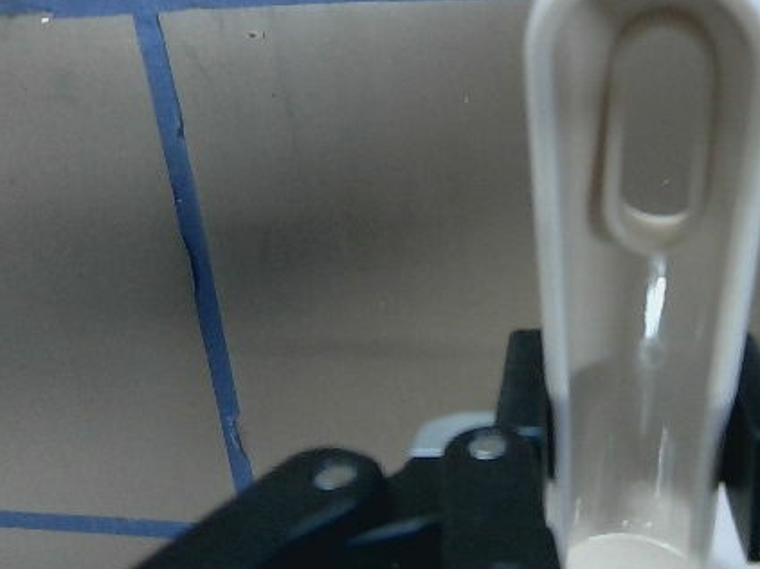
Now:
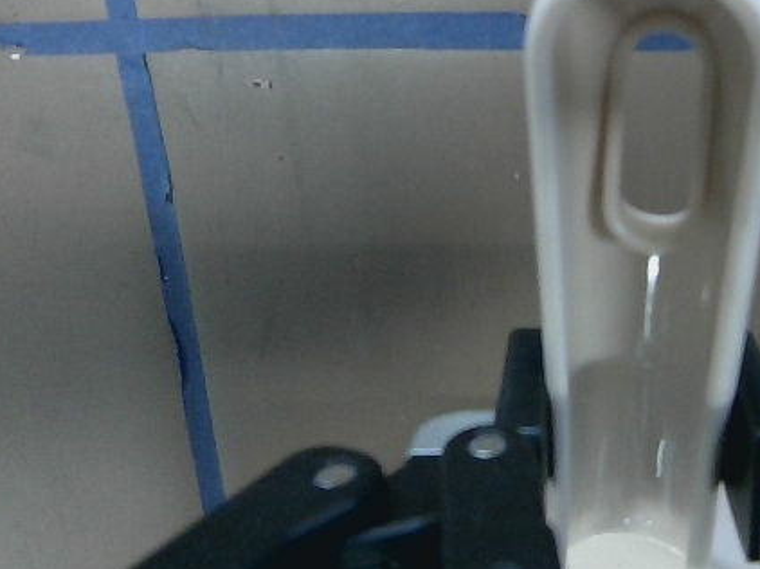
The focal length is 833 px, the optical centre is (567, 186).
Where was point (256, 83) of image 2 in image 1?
[252, 34]
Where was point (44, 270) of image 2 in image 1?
[72, 201]
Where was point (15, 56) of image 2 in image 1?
[45, 20]
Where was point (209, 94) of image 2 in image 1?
[213, 45]
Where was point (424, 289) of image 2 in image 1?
[395, 196]
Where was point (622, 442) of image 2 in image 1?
moved
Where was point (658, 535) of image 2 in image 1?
moved
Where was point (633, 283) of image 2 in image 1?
moved
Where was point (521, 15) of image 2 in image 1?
out of view
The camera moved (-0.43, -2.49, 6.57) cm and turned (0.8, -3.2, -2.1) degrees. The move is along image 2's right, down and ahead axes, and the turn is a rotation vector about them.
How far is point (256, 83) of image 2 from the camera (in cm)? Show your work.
In image 1: (252, 34)
Lens distortion: small
Corrected for the turn = (252, 34) rotated by (-0.8, 3.2, 2.1) degrees = (310, 38)
Shift in x = 310 - 256 = 54 px
Pixels from centre = 310 - 567 = -257 px
Depth = (focal length * move right - pixels from centre * move ahead) / shift = (833 * (-0.43) - (-257) * 6.57) / 54 = (-358.19 - (-1688.49)) / 54 = 1330.3 / 54 = 24.6 cm
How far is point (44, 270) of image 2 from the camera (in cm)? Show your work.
In image 1: (72, 201)
Lens distortion: small
Corrected for the turn = (72, 201) rotated by (-0.8, 3.2, 2.1) degrees = (132, 195)
Shift in x = 132 - 44 = 88 px
Pixels from centre = 132 - 567 = -435 px
Depth = (focal length * move right - pixels from centre * move ahead) / shift = (833 * (-0.43) - (-435) * 6.57) / 88 = (-358.19 - (-2857.95)) / 88 = 2499.76 / 88 = 28.4 cm
